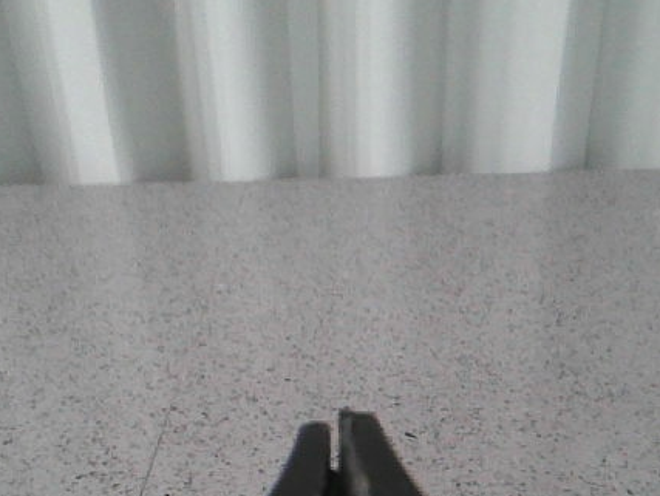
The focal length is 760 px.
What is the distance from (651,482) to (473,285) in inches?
7.64

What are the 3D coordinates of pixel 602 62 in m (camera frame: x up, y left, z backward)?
(0.169, -0.248, -0.705)

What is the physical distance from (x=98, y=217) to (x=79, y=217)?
16mm

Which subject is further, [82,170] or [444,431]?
[82,170]

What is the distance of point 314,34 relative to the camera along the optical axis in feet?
2.243

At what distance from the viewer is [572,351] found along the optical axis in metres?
0.436

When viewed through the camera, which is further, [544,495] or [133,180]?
[133,180]

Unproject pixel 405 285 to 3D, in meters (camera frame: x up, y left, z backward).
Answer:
(-0.025, -0.051, -0.513)

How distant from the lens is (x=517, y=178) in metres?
0.689

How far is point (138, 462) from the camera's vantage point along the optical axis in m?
0.360

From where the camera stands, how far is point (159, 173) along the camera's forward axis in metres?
0.717

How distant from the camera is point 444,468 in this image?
1.150 ft

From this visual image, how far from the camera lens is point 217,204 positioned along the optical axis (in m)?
0.655

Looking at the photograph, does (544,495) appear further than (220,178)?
No

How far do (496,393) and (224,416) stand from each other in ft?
0.470

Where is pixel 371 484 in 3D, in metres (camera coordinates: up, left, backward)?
(-0.028, -0.005, -0.090)

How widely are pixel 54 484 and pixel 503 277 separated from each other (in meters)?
0.310

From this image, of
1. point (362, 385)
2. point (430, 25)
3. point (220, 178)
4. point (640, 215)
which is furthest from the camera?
point (220, 178)

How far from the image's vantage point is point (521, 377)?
414 mm

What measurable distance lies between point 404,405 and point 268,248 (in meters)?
0.214

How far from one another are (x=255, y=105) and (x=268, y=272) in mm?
217

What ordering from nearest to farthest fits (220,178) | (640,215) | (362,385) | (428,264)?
(362,385) < (428,264) < (640,215) < (220,178)

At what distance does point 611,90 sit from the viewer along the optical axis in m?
0.713
